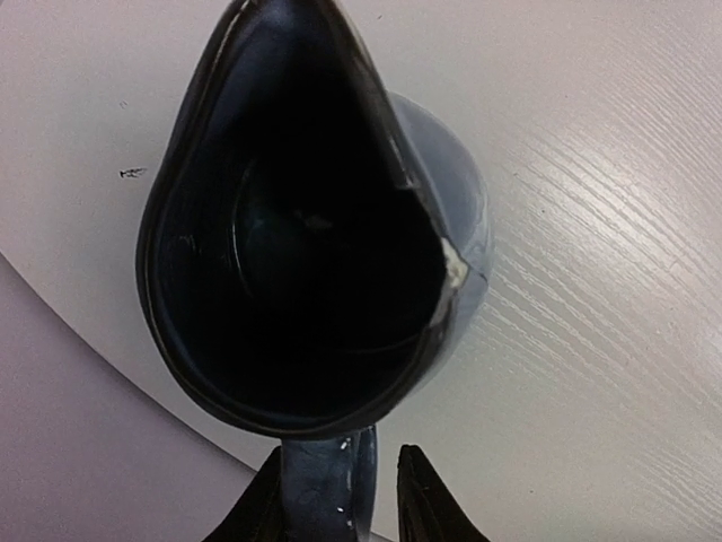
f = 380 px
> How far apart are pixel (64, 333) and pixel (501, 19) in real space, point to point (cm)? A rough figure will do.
25 centimetres.
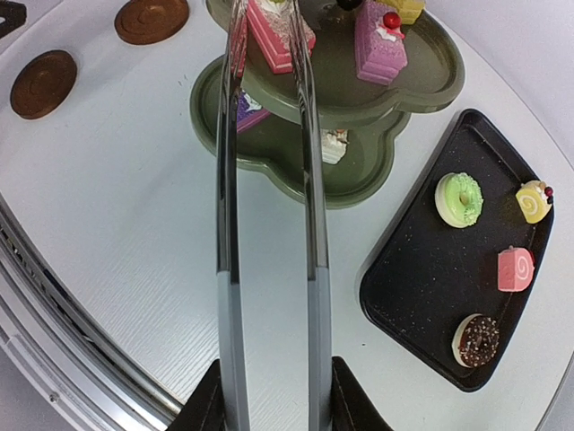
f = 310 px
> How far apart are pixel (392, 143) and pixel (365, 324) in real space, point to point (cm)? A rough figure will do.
22 centimetres.
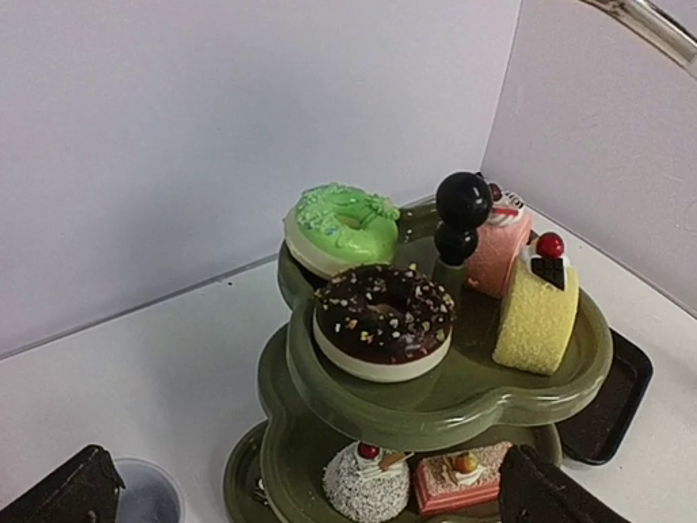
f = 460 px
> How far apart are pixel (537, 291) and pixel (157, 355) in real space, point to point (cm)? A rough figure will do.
44 centimetres.
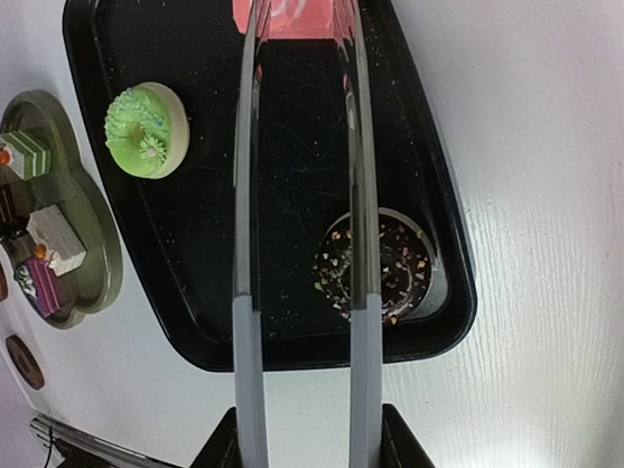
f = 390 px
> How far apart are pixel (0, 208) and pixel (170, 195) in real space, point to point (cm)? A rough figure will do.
29 centimetres.
